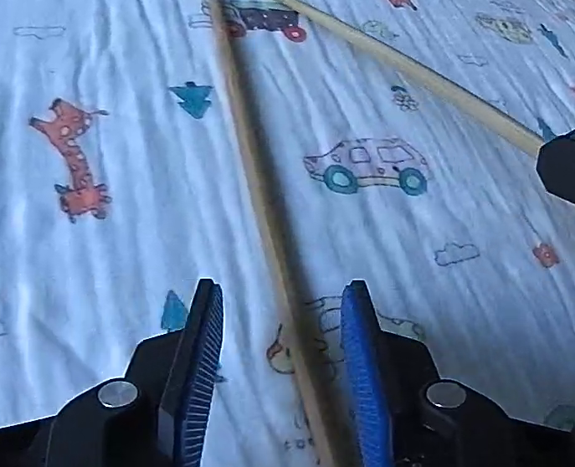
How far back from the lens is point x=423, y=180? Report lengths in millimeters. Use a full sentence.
The distance from the camera to point x=423, y=180 is 203 millimeters.
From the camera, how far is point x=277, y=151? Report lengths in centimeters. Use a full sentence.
Measured from the camera, point x=277, y=151 is 18.8 centimeters away.
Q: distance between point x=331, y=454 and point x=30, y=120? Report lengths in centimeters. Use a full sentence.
Between point x=331, y=454 and point x=30, y=120, the distance is 14.9 centimeters.
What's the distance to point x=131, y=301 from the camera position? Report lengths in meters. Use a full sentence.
Relative to the camera, point x=131, y=301 sits at a depth of 0.147 meters.
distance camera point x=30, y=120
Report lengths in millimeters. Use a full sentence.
Point x=30, y=120 sits 166 millimeters from the camera.
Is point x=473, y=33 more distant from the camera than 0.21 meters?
Yes.
